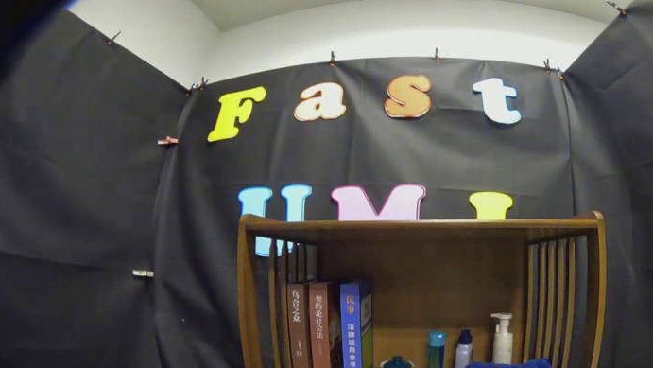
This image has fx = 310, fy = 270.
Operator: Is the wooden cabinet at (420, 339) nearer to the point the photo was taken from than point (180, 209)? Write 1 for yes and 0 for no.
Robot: 1
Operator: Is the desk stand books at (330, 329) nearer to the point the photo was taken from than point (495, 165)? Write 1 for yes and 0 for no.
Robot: 1
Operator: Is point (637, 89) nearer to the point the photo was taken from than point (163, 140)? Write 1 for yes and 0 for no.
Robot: 1
